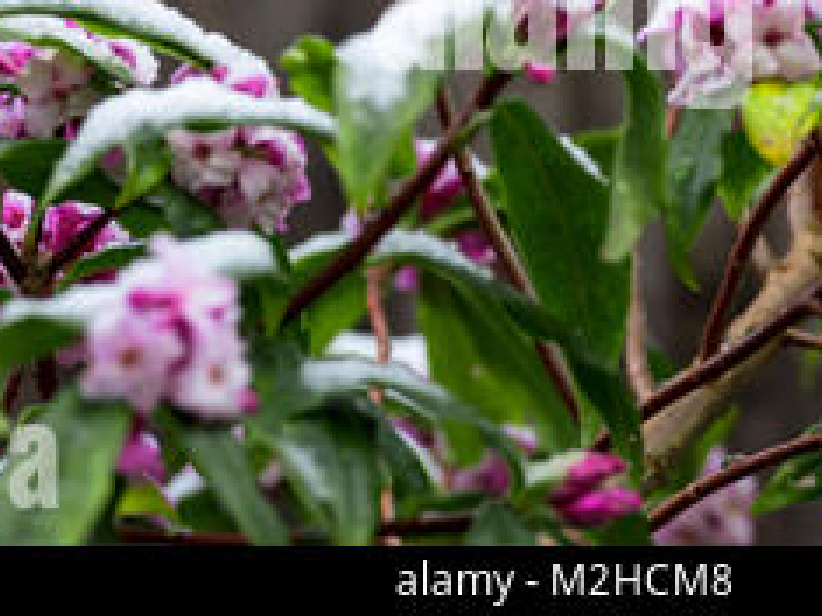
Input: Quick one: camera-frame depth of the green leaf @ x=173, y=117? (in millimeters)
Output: Its depth is about 687mm.
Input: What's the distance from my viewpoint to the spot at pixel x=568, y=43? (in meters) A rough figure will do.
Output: Somewhere near 0.68m.
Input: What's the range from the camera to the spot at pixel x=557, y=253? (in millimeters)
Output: 741mm.
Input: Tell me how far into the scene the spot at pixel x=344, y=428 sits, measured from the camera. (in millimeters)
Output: It's 678mm away.
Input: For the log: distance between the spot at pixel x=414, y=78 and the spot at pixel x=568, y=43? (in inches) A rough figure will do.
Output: Around 2in.
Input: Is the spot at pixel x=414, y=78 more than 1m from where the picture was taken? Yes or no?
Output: No.
